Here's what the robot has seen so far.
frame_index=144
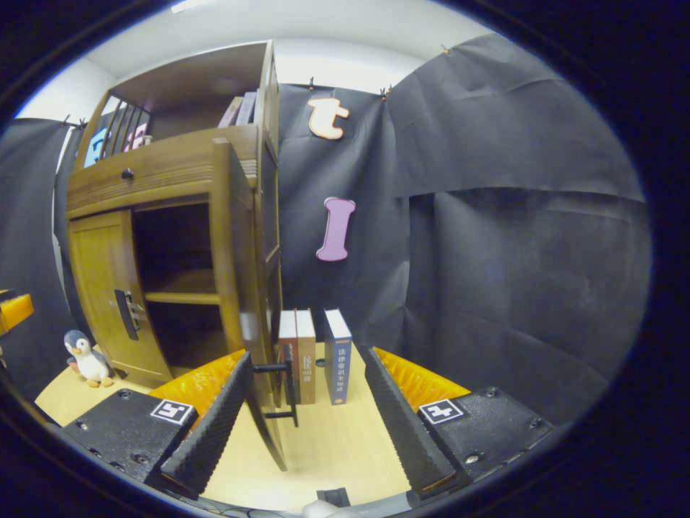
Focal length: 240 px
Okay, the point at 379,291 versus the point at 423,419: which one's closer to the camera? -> point at 423,419
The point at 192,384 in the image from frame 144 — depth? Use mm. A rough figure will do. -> 82
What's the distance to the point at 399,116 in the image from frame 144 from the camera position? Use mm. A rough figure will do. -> 935
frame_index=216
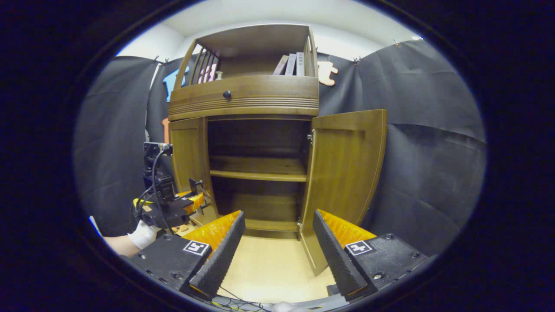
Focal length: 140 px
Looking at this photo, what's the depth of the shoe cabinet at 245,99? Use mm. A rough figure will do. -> 394
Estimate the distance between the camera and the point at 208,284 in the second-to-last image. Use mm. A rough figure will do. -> 505
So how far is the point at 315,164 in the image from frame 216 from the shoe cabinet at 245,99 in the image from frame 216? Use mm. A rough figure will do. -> 316
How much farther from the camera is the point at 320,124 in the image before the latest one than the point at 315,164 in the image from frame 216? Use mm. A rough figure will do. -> 532
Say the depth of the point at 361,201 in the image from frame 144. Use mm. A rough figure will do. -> 1053
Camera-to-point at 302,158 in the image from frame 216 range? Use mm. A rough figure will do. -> 655
